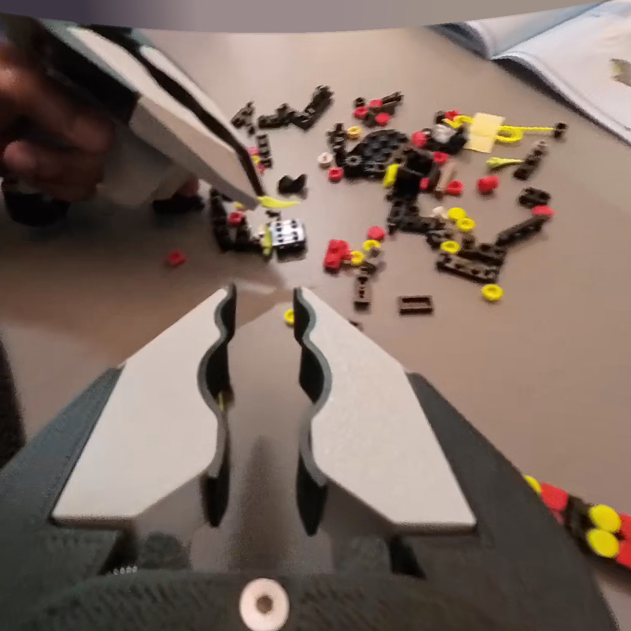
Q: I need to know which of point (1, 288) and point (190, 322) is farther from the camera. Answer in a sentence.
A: Point (1, 288) is farther.
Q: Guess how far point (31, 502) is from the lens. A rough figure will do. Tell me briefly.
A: About 6 cm.
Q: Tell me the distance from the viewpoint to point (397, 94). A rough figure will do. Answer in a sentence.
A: It's about 28 cm away.
